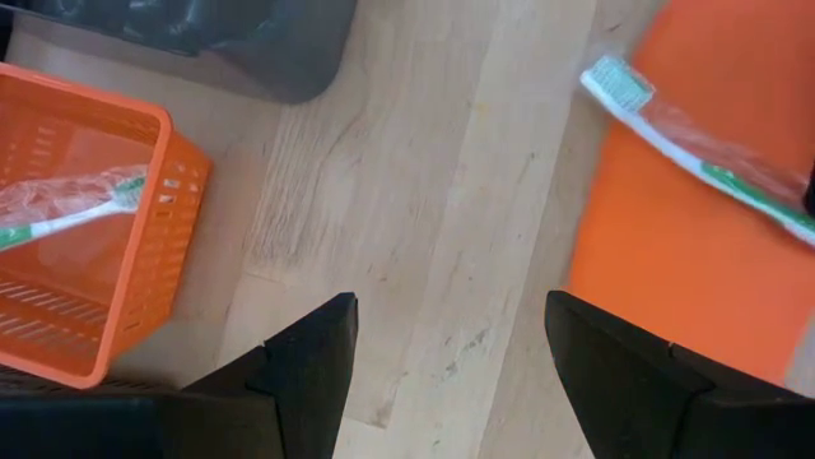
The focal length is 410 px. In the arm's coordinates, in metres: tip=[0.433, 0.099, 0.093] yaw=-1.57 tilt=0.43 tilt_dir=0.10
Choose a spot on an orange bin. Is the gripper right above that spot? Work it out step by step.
Orange bin: at (89, 281)
Where the gripper would land: (441, 287)
Gap right in the picture ≈ -0.183 m
Gap up in the picture ≈ 0.003 m
Picture right, in the arm's axes = (cos(yaw), sin(yaw)) = (cos(-1.57), sin(-1.57)) = (0.001, -1.000)
Picture up, in the arm's axes = (-sin(yaw), cos(yaw)) = (1.000, 0.001)
Move = gap right × picture right + gap up × picture up = -0.183 × (0.001, -1.000) + 0.003 × (1.000, 0.001) = (0.003, 0.183) m
New position = tip + move = (0.433, 0.099) + (0.003, 0.183) = (0.436, 0.282) m
Distance to move = √(0.003² + 0.183²) = 0.183 m
Lined up (within 0.02 m)? 0.183 ≥ 0.02, so no
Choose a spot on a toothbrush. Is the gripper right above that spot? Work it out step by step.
Toothbrush: at (125, 196)
Where the gripper would land: (441, 287)
Gap right in the picture ≈ -0.149 m
Gap up in the picture ≈ 0.043 m
Picture right, in the arm's axes = (cos(yaw), sin(yaw)) = (cos(-1.57), sin(-1.57)) = (0.001, -1.000)
Picture up, in the arm's axes = (-sin(yaw), cos(yaw)) = (1.000, 0.001)
Move = gap right × picture right + gap up × picture up = -0.149 × (0.001, -1.000) + 0.043 × (1.000, 0.001) = (0.043, 0.149) m
New position = tip + move = (0.433, 0.099) + (0.043, 0.149) = (0.476, 0.248) m
Distance to move = √(0.043² + 0.149²) = 0.155 m
Lined up (within 0.02 m)? 0.155 ≥ 0.02, so no
